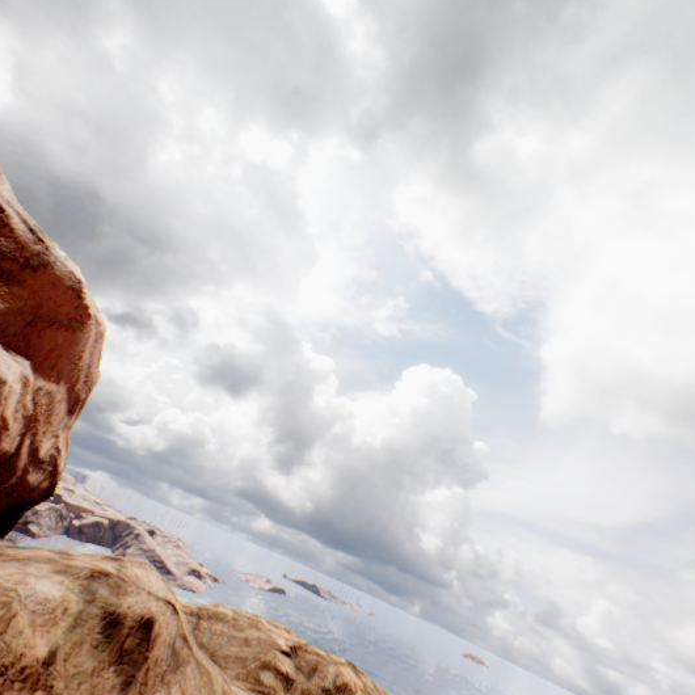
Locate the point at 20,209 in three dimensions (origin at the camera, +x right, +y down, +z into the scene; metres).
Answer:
(-4.12, -1.74, 5.38)

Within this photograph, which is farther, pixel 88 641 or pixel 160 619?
pixel 160 619

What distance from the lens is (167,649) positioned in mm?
5342

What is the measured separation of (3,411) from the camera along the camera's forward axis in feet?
12.8

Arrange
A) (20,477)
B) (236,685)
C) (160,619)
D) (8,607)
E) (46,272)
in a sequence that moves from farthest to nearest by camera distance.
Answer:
(236,685) → (160,619) → (46,272) → (20,477) → (8,607)

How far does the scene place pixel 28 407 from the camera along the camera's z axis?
453cm

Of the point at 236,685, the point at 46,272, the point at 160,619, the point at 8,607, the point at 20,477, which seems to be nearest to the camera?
the point at 8,607

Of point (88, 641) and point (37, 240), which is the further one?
point (37, 240)

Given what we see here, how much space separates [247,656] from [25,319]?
6882mm

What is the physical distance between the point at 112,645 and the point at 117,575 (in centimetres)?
133

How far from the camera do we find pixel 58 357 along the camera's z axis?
529 cm

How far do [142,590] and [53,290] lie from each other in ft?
14.2

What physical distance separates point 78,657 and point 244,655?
13.5ft

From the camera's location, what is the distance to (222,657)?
7627 millimetres

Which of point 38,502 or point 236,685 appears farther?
point 236,685

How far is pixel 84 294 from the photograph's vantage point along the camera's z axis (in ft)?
18.8

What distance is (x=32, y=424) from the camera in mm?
4726

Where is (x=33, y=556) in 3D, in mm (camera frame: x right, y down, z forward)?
(-3980, 2661, 5363)

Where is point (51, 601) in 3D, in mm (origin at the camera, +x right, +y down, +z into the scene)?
(-3277, 2821, 4681)

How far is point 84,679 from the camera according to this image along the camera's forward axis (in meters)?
4.36

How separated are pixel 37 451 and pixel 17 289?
6.25 feet

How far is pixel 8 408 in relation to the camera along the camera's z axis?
4.03 meters

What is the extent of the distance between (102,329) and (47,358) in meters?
1.38
